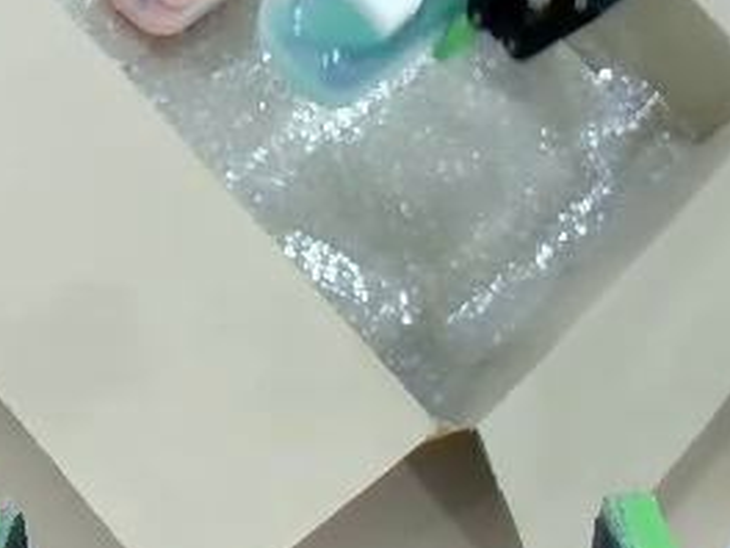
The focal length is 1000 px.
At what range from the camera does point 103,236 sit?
37.9 centimetres

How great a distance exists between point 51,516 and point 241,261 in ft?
0.491

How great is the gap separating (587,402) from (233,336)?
5.83 inches

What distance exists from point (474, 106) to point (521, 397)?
19.8cm

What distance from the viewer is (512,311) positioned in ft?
1.567

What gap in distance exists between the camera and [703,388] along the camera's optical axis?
46.8 centimetres

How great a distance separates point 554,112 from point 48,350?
11.71 inches

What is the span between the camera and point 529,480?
1.284 ft

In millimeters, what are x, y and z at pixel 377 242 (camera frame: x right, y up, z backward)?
(6, 15, -485)

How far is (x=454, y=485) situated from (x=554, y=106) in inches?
8.24

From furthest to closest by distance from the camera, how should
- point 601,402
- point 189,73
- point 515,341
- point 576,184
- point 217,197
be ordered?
1. point 576,184
2. point 189,73
3. point 515,341
4. point 601,402
5. point 217,197

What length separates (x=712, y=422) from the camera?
52.3 cm

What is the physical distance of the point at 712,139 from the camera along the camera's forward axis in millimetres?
495

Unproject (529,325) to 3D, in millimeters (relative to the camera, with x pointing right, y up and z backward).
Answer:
(75, -23, -450)

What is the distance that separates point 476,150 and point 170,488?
0.240m

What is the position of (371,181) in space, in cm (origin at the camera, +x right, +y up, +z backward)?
(0.4, 4.6, -49.4)

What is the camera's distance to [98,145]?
377 millimetres

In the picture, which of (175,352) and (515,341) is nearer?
(175,352)

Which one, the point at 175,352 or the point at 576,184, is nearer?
the point at 175,352

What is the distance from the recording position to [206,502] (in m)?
0.381

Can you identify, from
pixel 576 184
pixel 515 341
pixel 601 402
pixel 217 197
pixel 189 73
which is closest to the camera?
pixel 217 197

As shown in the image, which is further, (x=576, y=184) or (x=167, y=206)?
(x=576, y=184)

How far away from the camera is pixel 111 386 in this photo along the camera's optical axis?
38.2 cm
